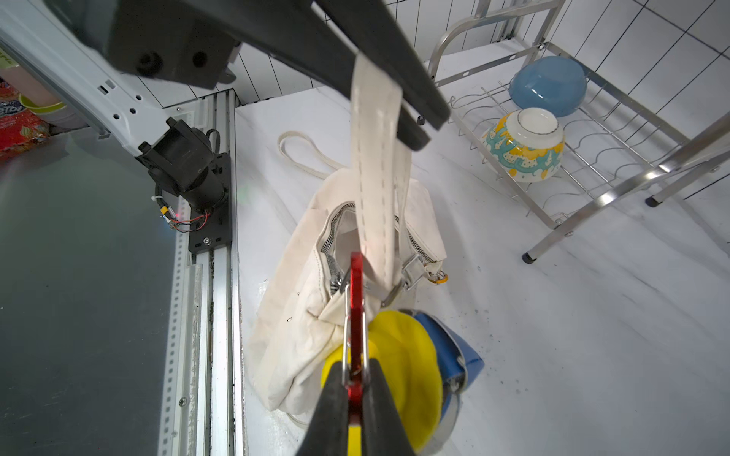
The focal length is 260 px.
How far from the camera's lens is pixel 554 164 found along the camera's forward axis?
36.6cm

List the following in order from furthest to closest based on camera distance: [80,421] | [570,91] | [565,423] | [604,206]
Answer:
[570,91], [80,421], [565,423], [604,206]

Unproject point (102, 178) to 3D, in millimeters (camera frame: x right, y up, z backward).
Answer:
(-525, 97, -531)

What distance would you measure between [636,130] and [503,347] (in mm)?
448

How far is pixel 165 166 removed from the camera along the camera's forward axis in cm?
35.0

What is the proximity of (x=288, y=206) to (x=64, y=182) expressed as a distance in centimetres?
49.8

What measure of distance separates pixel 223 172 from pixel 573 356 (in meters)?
0.615

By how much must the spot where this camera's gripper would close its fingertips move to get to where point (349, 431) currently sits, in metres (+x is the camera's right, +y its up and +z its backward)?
(-0.002, -0.004, 0.022)

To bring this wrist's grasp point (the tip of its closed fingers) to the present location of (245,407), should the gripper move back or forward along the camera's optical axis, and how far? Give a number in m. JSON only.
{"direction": "forward", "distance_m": 0.235}

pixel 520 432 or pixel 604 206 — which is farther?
pixel 520 432

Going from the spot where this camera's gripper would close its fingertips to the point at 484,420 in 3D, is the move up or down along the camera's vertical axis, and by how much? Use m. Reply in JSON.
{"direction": "down", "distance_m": 0.161}

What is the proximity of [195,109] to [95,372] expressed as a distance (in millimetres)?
520

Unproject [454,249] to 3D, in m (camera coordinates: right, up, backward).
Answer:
(0.156, -0.032, -0.398)

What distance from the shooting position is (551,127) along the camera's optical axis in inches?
13.74

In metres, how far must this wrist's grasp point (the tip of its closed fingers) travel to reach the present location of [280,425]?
0.300

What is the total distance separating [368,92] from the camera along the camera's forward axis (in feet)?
0.229

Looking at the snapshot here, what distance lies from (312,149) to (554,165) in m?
0.410

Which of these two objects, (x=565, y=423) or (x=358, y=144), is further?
(x=565, y=423)

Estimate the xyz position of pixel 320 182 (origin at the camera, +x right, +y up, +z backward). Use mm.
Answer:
(-64, 80, -481)

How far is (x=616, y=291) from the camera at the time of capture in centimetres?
35.1

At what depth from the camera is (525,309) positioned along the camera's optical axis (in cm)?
35.1

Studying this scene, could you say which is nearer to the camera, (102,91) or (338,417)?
(338,417)

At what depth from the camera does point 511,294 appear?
0.361 m

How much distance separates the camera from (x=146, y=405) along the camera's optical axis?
0.339 metres

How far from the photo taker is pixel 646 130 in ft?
1.443

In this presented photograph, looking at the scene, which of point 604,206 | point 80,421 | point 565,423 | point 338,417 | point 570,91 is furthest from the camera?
point 570,91

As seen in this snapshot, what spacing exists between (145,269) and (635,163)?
849 mm
